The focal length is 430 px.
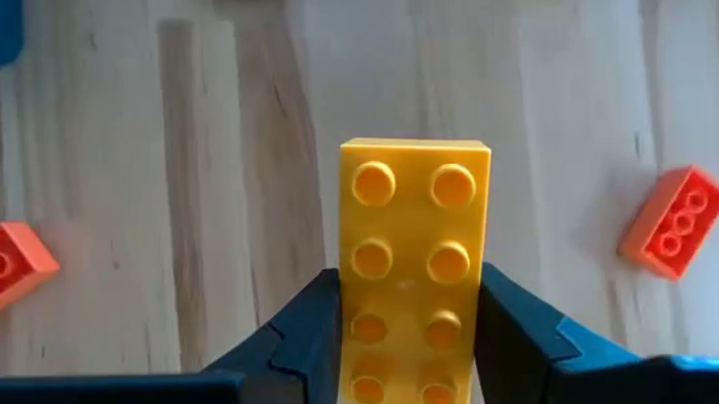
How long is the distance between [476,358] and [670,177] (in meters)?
0.260

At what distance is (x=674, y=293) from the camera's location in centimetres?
28.2

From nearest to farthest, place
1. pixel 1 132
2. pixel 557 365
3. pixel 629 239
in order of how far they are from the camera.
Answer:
pixel 557 365
pixel 1 132
pixel 629 239

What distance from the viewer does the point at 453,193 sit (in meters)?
0.086

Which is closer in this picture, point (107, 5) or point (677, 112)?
point (107, 5)

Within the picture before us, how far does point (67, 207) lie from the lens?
242 mm

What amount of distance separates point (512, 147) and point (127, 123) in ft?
0.770

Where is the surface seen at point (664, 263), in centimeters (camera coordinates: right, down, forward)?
(19.1, 3.8, 26.4)

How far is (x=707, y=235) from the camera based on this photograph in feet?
0.940

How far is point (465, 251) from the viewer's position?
8.8cm

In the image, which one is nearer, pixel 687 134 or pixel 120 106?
pixel 120 106

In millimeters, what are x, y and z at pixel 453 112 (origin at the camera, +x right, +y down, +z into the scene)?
(59, -56, 272)

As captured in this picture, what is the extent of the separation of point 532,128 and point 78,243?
0.928 feet

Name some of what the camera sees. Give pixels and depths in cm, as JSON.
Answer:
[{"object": "yellow block", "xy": [410, 271], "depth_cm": 9.1}]

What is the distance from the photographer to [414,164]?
0.087 m

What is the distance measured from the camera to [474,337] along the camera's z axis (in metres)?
0.090

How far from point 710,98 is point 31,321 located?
1.477 feet

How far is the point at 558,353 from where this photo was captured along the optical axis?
63mm
